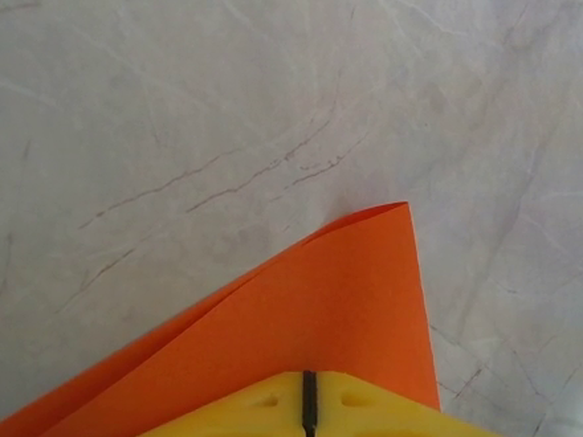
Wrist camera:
Q: Tell me how far into the scene the spot at pixel (412,15) sits, measured from the camera.
A: 3.7 inches or so.
Q: Identify whichever of the spot at pixel (151,133) and the spot at pixel (362,97) lies farther from the camera.
A: The more distant is the spot at pixel (362,97).
Q: Is the distance from the camera to the spot at pixel (322,417) greater than the distance to the spot at pixel (517,159)?
A: no
Q: What's the distance from my viewpoint to the spot at pixel (66,175)?
A: Close to 2.5 inches.
Q: What's the z-distance of the spot at pixel (178,288) from the camera?
A: About 2.9 inches.
Q: Quick check: how far is the spot at pixel (412,15) from the spot at pixel (178,288)?
A: Roughly 2.5 inches.
